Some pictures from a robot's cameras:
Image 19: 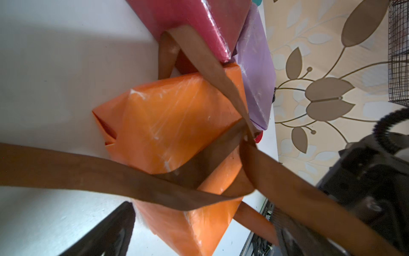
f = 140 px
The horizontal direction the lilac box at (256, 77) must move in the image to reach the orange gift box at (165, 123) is left.
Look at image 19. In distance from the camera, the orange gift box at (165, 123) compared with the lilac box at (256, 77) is closer.
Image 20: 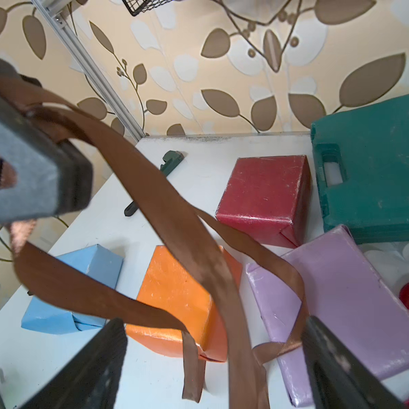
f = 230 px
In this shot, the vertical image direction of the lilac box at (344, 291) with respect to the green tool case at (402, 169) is down.
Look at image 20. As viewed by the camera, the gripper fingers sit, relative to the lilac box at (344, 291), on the left.
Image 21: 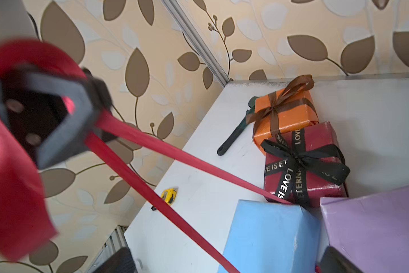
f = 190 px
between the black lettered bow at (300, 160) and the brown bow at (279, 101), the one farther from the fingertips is the brown bow.
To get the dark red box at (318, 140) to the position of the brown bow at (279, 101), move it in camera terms 4 cm left, 9 cm up and 10 cm forward.
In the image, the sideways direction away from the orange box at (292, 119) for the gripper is left.
